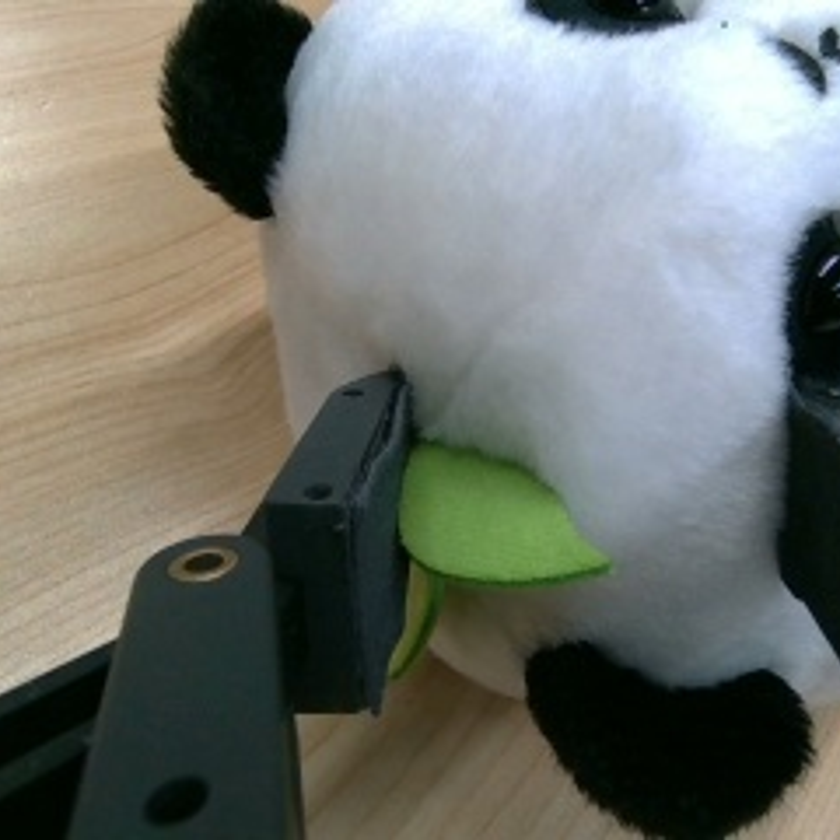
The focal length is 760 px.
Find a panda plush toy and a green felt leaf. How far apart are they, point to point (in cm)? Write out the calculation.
Panda plush toy: pixel (631, 211), depth ≈ 8.7 cm
Green felt leaf: pixel (491, 533), depth ≈ 8.6 cm
Difference across the image ≈ 4.0 cm
Depth difference = 8.7 - 8.6 = 0.1 cm
Total distance = √(difference across the image² + depth difference²) = √(4.0² + 0.1²) = 4.0 cm
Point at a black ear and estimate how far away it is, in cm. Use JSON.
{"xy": [232, 50], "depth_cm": 9.8}
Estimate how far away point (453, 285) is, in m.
0.09
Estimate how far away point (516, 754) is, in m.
0.14
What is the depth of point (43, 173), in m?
0.17
